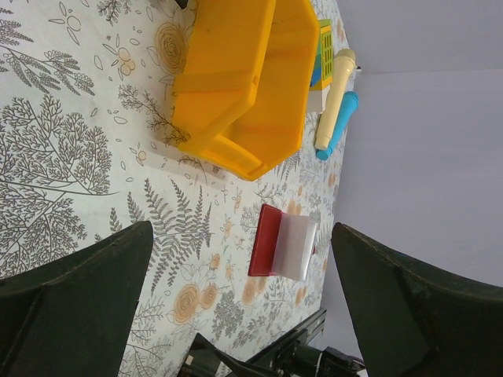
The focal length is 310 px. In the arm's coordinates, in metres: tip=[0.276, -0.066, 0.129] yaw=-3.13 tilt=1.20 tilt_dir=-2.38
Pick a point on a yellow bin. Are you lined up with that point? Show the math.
Yellow bin: pixel (241, 86)
Where the gripper would land, going straight down: (88, 202)
Gap right in the image ≈ 0.074 m
Gap up in the image ≈ 0.078 m
Image right, in the arm's axes = (cos(yaw), sin(yaw)) = (cos(-3.13), sin(-3.13)) = (-1.000, -0.012)
Image up, in the arm's axes = (-sin(yaw), cos(yaw)) = (0.012, -1.000)
Move = gap right · image right + gap up · image up = 0.074 · (-1.000, -0.012) + 0.078 · (0.012, -1.000) = (-0.073, -0.079) m
New position = tip + move = (0.276, -0.066) + (-0.073, -0.079) = (0.203, -0.145) m
Distance to move = √((-0.073)² + (-0.079)²) = 0.108 m
Lined up (within 0.02 m)? 0.108 ≥ 0.02, so no
